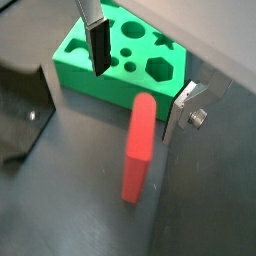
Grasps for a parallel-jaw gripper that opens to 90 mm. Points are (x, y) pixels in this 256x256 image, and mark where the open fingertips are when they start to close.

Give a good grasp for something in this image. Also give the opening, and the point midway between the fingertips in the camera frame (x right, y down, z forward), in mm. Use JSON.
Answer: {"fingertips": [[119, 139], [158, 149]], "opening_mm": 47, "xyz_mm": [16, 14, 180]}

